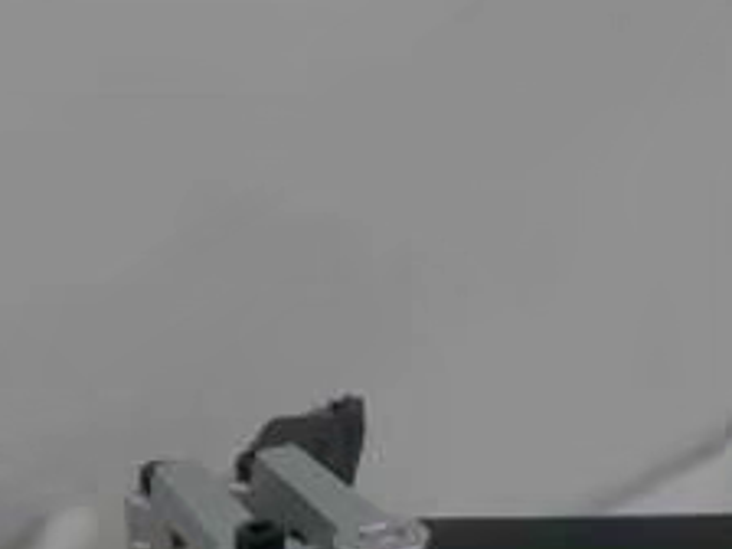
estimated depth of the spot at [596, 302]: 70 centimetres
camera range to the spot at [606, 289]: 69 centimetres
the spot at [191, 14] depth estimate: 70 centimetres
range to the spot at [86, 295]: 77 centimetres
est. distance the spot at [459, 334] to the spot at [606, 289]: 10 centimetres
